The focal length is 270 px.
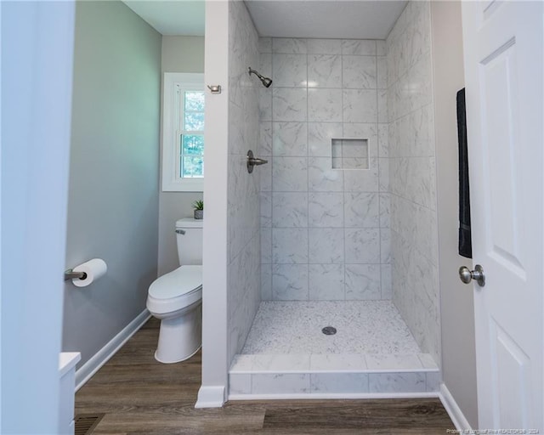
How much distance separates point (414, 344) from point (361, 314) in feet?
1.57

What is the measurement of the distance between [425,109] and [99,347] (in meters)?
2.57

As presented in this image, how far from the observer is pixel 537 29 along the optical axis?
1.82 ft

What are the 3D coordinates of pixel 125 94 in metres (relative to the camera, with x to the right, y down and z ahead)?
(-1.14, -0.95, 2.07)

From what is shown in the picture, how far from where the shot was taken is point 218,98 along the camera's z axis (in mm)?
1414

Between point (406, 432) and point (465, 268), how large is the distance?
93cm

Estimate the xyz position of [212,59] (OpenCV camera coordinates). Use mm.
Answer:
(-317, -837, 1406)

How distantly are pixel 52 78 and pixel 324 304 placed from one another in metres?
2.40

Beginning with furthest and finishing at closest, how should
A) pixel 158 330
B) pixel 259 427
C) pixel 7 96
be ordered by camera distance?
pixel 158 330 → pixel 259 427 → pixel 7 96

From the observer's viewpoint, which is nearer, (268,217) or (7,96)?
(7,96)

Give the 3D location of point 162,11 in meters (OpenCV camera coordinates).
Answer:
(-0.90, -1.70, 2.19)

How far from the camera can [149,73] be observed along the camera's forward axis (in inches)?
93.5

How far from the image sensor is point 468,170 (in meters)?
0.94

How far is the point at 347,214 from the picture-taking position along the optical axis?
7.85 feet

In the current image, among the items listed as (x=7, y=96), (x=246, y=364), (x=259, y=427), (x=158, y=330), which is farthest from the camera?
(x=158, y=330)

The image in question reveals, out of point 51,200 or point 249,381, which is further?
point 249,381

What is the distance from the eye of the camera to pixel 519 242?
645mm

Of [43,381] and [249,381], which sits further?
[249,381]

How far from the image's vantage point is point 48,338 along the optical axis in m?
0.28

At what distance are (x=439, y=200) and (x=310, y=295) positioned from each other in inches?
54.9

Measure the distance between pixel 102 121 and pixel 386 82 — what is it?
2281mm

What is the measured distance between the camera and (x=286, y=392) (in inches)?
58.2

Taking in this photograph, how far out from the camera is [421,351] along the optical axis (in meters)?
1.66
